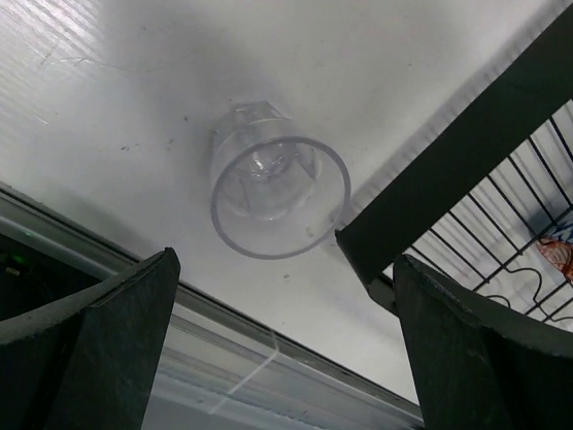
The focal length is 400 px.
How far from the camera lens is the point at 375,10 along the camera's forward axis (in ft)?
0.70

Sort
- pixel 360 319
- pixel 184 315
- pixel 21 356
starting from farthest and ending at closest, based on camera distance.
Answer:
pixel 360 319 > pixel 184 315 > pixel 21 356

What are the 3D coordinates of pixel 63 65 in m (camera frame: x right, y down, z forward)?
(-0.105, -0.070, 0.191)

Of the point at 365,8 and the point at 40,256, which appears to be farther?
the point at 40,256

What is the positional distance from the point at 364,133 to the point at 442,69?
6.1 centimetres

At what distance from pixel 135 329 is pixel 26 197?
153mm

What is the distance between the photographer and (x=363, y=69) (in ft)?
0.75

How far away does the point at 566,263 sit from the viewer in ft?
1.08

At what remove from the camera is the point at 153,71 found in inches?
7.99

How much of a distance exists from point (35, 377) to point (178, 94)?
0.17 metres

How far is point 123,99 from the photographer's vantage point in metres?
0.21

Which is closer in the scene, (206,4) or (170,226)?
(206,4)

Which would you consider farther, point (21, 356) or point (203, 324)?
point (203, 324)

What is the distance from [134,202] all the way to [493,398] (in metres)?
0.21

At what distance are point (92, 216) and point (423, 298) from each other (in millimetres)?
198

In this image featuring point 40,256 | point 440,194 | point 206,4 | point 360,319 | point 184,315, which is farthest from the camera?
point 360,319

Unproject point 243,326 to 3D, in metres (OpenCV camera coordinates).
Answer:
(-0.034, 0.089, 0.323)

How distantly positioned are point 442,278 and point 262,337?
24.9 centimetres

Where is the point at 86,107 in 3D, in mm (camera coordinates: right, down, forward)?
(-100, -54, 204)

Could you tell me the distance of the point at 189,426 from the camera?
0.37 metres

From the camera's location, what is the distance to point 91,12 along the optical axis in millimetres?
183

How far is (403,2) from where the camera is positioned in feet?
0.70

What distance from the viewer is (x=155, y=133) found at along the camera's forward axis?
220mm
